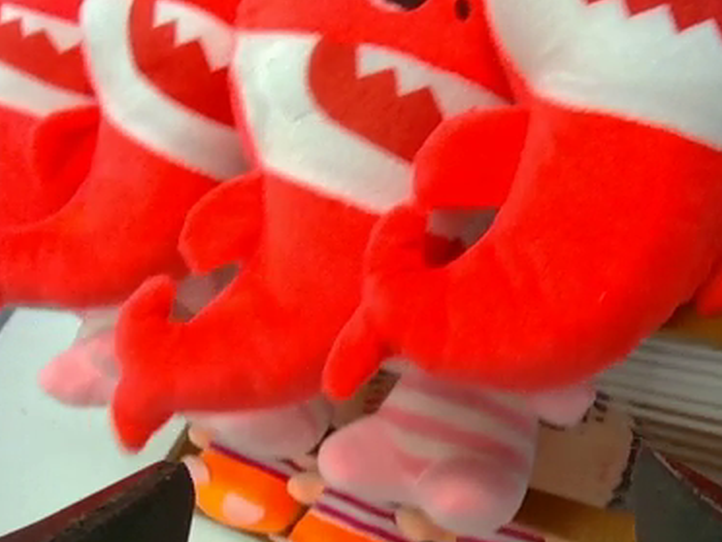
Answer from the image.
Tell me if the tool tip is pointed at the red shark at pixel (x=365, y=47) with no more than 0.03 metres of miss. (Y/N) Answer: Y
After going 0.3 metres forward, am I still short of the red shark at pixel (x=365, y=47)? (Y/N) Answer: N
